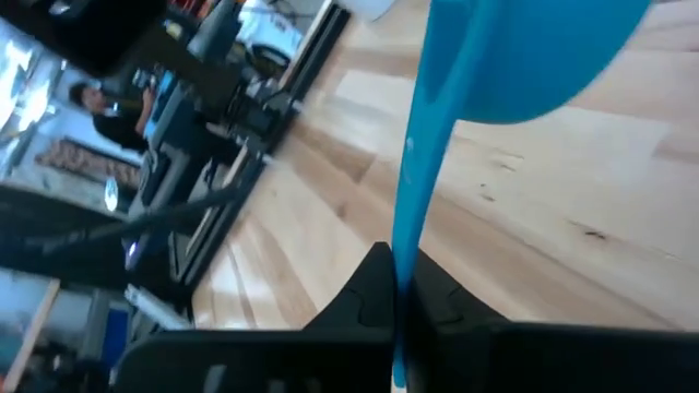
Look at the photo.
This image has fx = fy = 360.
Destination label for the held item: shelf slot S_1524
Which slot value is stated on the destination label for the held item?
The stated slot value is S_1524.
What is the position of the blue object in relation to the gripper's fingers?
The lower end of the blue object is between the gripper's fingers.
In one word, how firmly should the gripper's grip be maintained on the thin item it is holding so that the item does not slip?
Securely
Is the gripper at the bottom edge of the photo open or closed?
The gripper is closed on the object between its fingers.
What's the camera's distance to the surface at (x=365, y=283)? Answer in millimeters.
76 millimeters
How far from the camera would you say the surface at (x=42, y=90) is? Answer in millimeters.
4349 millimeters
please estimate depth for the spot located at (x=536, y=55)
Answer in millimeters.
76 millimeters
